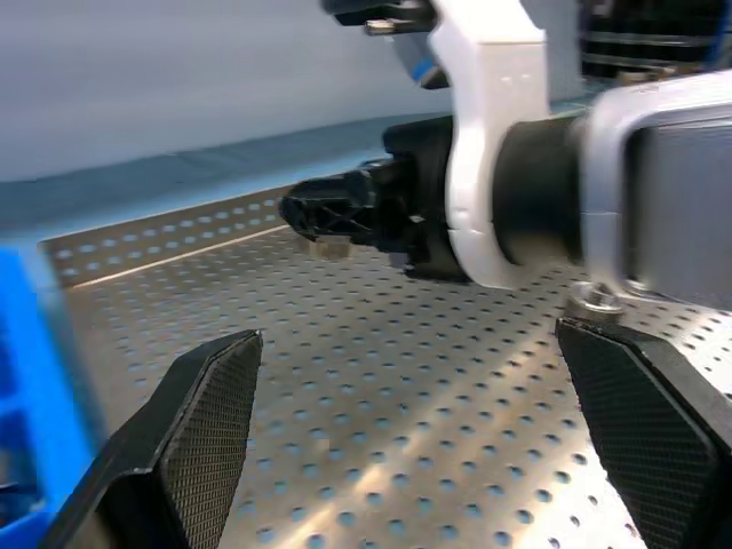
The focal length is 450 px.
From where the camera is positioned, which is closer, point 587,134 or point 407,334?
point 587,134

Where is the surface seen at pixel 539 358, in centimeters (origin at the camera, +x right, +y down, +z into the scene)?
(10.6, 4.9, 28.2)

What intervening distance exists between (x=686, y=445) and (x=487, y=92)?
0.11m

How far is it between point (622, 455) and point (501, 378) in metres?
0.19

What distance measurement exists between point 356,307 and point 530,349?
0.12m

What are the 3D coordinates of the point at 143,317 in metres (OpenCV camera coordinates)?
(-0.151, 0.026, 0.303)

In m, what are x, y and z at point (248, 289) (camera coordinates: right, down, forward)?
(-0.089, 0.008, 0.337)

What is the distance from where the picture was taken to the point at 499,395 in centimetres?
25.4

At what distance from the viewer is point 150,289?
1.088 feet

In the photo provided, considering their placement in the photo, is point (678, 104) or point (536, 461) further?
point (536, 461)

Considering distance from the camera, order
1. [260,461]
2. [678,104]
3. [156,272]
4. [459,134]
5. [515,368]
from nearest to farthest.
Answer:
[678,104], [459,134], [260,461], [515,368], [156,272]

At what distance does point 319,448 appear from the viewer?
221mm

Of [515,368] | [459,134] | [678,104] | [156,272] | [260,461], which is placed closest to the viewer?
[678,104]

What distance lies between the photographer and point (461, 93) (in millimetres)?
136

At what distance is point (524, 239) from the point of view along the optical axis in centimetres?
13.4

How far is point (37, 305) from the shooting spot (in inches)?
9.00

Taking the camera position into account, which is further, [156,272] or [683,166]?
[156,272]

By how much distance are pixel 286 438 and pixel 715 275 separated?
190mm

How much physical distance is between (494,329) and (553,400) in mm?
66

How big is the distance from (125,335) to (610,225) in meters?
0.28

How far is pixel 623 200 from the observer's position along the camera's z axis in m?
0.11

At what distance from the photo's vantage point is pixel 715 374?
27.6cm

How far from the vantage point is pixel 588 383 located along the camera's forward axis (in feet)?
0.30
